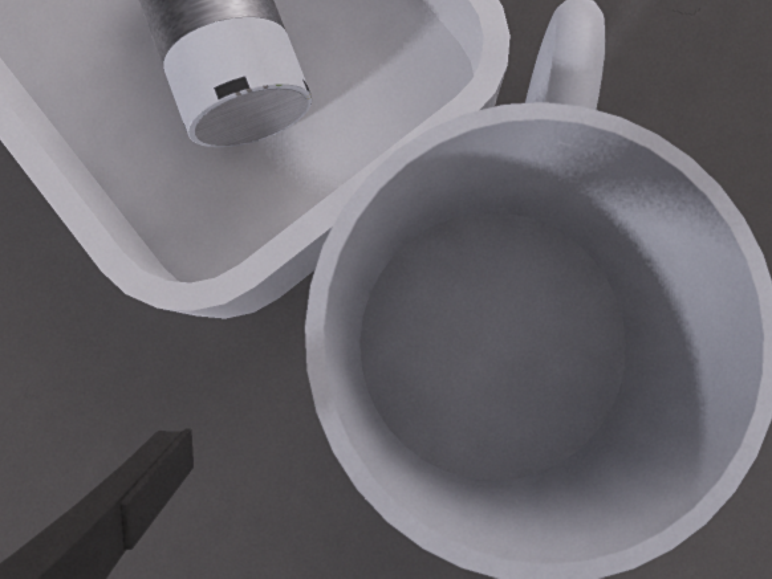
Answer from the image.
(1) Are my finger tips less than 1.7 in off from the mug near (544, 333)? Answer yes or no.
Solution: No.
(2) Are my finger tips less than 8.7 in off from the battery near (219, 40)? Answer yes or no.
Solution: Yes.
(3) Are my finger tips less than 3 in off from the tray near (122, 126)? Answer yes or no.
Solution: No.
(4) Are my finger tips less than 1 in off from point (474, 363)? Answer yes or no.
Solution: No.
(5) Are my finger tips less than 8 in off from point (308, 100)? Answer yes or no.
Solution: Yes.
